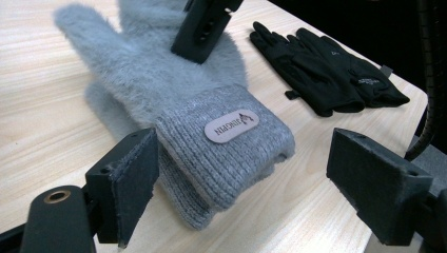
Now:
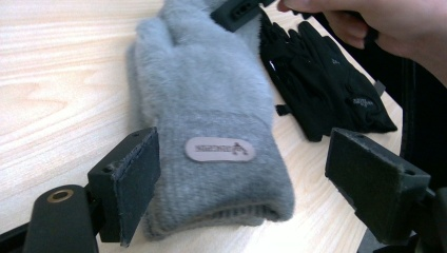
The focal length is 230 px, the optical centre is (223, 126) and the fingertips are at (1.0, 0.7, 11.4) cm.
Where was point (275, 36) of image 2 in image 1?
[275, 40]
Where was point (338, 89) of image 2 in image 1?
[342, 73]
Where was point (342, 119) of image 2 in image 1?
[348, 95]
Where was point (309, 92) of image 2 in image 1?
[314, 79]
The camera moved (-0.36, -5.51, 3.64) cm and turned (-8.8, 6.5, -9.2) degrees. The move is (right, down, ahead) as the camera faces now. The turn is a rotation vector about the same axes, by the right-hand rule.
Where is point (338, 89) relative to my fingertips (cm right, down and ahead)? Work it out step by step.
Same point in image 1: (342, 73)
Lens distortion: small
Corrected for the turn = (342, 73) rotated by (8.8, -6.5, 9.2) degrees = (324, 56)
Disparity in y = 56 - 89 = -33 px
Pixels from centre = 56 - 126 = -70 px
Depth = (focal length · move down - pixels from centre · move ahead) / disparity = (230 · (-5.51) - (-70) · 3.64) / (-33) = (-1267.3 - (-254.8)) / (-33) = -1012.5 / (-33) = 30.7 cm
Right of the camera ≈ 15.5 cm
Down from the camera ≈ -5.1 cm
Offset = (right, down, depth) - fingertips = (15.5, -5.1, 30.7) - (1.0, 0.7, 11.4) = (14.5, -5.8, 19.3) cm
Between the fingers? no
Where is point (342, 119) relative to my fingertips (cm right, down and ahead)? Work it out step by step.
Same point in image 1: (348, 95)
Lens distortion: small
Corrected for the turn = (348, 95) rotated by (8.8, -6.5, 9.2) degrees = (325, 79)
Disparity in y = 79 - 119 = -40 px
Pixels from centre = 79 - 126 = -47 px
Depth = (focal length · move down - pixels from centre · move ahead) / disparity = (230 · (-5.51) - (-47) · 3.64) / (-40) = (-1267.3 - (-171.08)) / (-40) = -1096.22 / (-40) = 27.4 cm
Right of the camera = (x - centre x) · depth / focal length = (342 - 223) · 27.4 / 230 = 14.2 cm
Down from the camera = (y - centre y) · depth / focal length = (119 - 126) · 27.4 / 230 = -0.8 cm
Offset = (right, down, depth) - fingertips = (14.2, -0.8, 27.4) - (1.0, 0.7, 11.4) = (13.2, -1.5, 16.0) cm
Between the fingers? no
